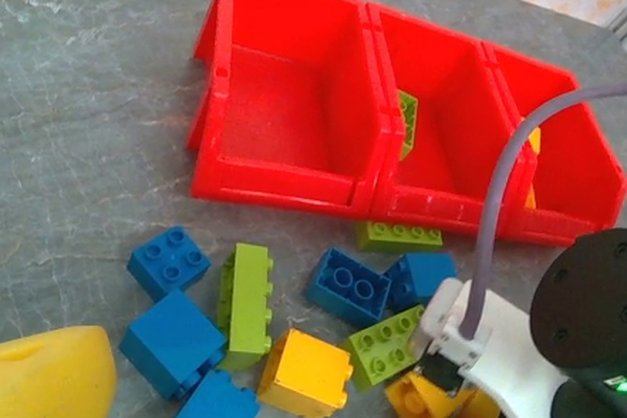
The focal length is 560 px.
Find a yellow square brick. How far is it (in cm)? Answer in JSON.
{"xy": [307, 371], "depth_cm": 30.1}
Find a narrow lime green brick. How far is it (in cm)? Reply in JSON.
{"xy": [380, 236], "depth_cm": 39.8}
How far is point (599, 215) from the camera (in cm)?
49.8
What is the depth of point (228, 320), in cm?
31.3
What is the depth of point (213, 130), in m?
0.322
